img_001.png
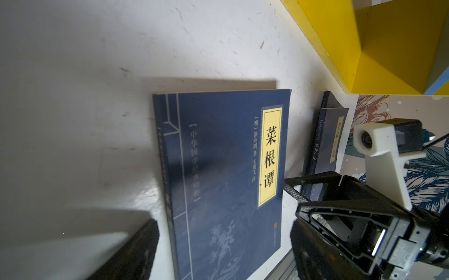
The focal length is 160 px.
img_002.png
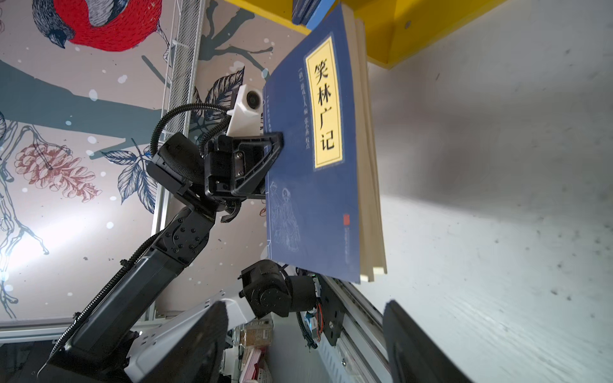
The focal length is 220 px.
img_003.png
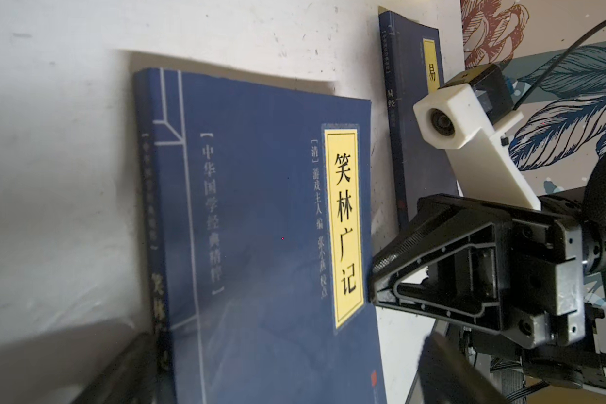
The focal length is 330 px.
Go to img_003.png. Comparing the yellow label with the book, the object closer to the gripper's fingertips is the book.
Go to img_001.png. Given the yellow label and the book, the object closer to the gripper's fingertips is the book.
